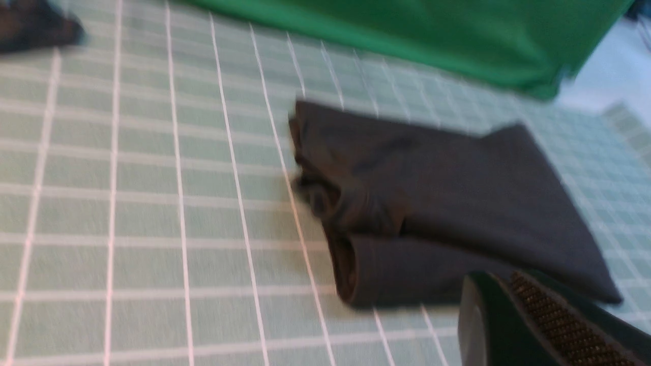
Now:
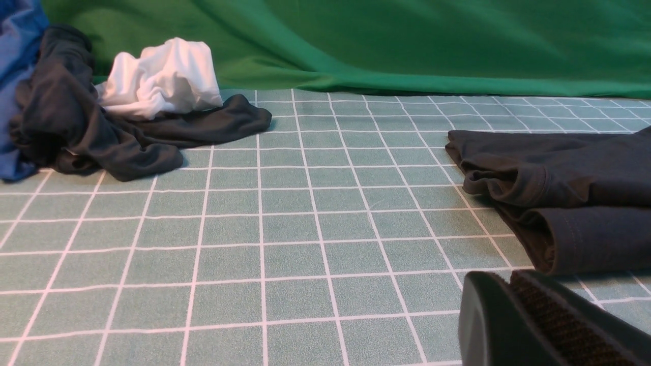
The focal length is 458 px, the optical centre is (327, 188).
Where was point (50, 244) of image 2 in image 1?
out of view
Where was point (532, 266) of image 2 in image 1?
[334, 286]
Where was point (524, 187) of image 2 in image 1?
[344, 215]
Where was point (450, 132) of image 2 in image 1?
[298, 101]
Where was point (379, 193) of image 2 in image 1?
[199, 174]
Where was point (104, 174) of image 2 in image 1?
out of view
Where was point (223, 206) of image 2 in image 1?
out of view
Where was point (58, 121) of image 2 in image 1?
out of view
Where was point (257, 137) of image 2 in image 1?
[57, 62]
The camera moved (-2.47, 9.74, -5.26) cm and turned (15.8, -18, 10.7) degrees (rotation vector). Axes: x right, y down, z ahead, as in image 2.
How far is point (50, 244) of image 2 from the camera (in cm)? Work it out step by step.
Same point in image 1: out of view, so can't triangulate
Estimated depth ~ 34.6 cm
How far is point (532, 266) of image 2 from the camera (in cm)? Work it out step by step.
Same point in image 1: (334, 286)
Lens distortion: small
Corrected for the turn = (334, 286) rotated by (-15.8, 18, -10.7) degrees = (528, 424)
Parallax in y = 424 - 266 = 158 px
Pixels from centre = 424 - 188 = 236 px
Depth = (focal length * move down - pixels from centre * move ahead) / parallax = (458 * 9.74 - 236 * (-5.26)) / 158 = (4460.92 - (-1241.36)) / 158 = 5702.28 / 158 = 36.1 cm
